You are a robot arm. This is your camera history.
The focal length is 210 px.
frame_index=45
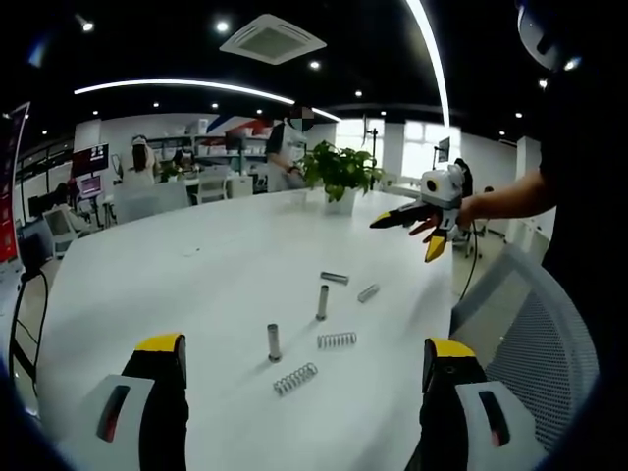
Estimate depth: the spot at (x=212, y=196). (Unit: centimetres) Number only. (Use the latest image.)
275.4

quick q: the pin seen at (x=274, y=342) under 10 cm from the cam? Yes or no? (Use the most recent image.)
No.

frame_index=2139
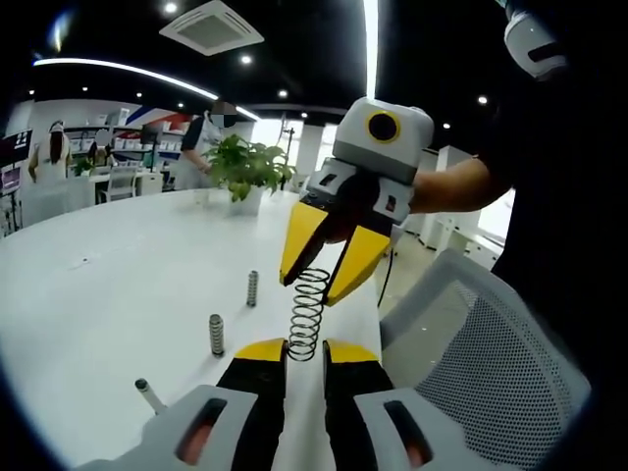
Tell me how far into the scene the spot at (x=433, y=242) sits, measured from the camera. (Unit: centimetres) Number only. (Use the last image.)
429.3

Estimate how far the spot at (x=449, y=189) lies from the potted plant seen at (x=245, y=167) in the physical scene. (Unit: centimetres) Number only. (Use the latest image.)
70.2

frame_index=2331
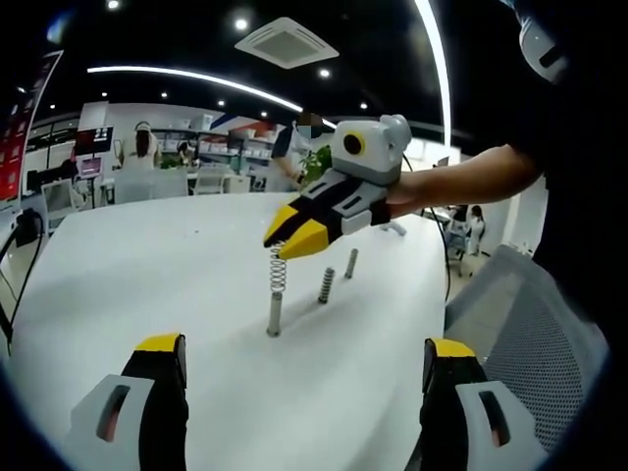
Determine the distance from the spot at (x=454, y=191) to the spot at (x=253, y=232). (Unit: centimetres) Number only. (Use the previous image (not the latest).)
55.2

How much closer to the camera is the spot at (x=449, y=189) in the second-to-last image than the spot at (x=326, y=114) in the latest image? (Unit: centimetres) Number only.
464.0

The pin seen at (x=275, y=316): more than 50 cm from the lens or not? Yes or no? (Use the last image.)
No.

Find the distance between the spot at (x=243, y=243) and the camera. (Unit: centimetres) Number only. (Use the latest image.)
47.4

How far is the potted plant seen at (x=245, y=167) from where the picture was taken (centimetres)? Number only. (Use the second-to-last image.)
74.1

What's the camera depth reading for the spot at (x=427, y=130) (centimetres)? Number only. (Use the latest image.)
409.7

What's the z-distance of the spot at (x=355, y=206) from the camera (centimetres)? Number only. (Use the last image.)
19.7

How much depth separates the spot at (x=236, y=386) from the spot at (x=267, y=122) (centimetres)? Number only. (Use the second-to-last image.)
482.5

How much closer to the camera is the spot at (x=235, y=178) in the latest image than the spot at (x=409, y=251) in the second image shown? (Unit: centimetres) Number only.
98.4

